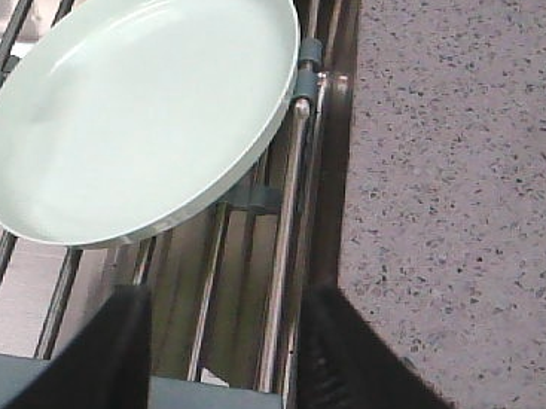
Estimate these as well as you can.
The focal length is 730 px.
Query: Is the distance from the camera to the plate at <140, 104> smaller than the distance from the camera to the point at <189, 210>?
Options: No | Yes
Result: No
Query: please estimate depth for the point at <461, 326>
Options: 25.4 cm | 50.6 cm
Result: 25.4 cm
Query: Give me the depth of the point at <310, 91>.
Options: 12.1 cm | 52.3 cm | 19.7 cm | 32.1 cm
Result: 32.1 cm
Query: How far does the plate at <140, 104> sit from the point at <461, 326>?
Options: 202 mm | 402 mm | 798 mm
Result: 202 mm
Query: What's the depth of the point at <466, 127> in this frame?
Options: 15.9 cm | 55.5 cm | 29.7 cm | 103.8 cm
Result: 29.7 cm
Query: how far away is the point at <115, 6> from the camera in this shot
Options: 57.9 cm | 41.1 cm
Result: 41.1 cm
